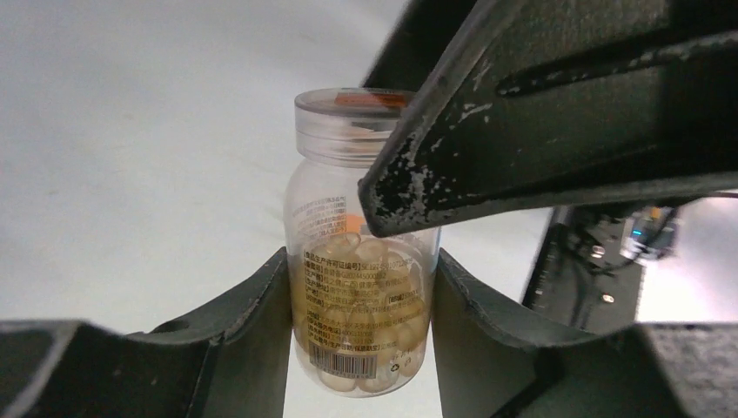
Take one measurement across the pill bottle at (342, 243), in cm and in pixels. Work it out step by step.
True span ≈ 4.6 cm
Edge pixels: (288, 248), (438, 235)
Span in pixels = √((438 - 288)² + (248 - 235)²) = 151 px
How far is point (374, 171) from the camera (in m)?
0.074
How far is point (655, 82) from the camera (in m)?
0.060
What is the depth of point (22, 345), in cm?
3.3
